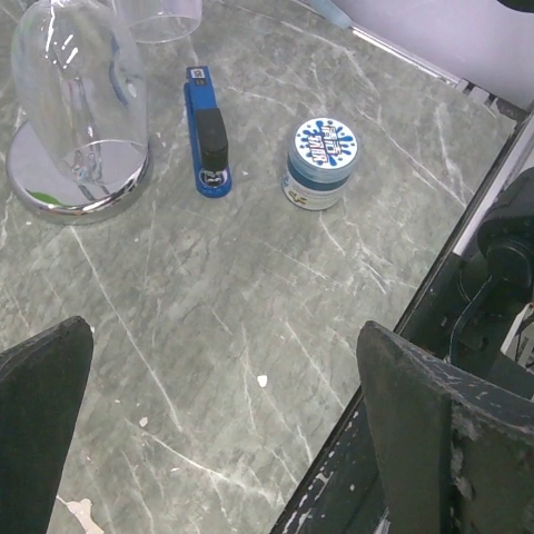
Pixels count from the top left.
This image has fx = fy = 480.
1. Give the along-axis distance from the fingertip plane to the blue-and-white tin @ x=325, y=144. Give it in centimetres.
29.1 cm
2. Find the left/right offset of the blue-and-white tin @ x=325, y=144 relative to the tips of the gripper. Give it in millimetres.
right: 79 mm
